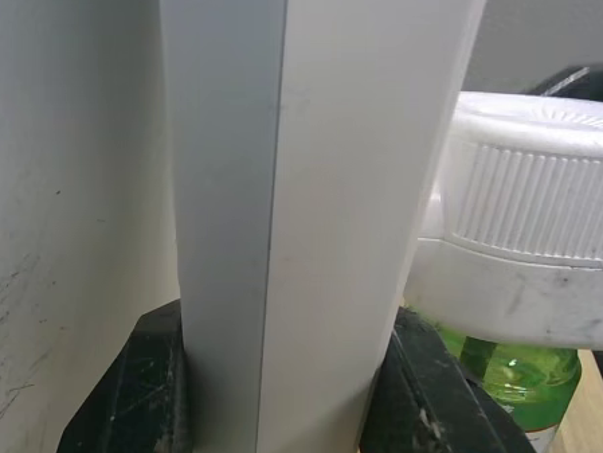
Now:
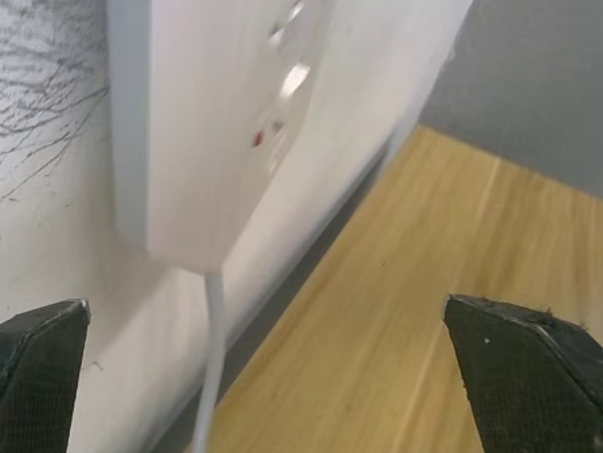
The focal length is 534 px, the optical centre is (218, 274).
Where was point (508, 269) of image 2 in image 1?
hidden
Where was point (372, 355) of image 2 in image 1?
out of view
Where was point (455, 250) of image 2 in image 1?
hidden
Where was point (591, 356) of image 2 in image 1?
on the gripper
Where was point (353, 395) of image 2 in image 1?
out of view
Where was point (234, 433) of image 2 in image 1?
out of view
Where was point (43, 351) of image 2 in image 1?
on the gripper
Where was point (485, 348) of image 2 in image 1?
on the gripper
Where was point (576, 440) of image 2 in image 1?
on the gripper
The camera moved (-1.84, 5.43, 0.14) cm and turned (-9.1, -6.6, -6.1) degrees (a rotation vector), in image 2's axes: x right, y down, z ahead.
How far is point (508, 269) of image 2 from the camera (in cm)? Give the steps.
Match in image 1: hidden, so can't triangulate
Depth ≈ 44.3 cm
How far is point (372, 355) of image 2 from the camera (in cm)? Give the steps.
Match in image 1: out of view, so can't triangulate
Depth ≈ 35.9 cm
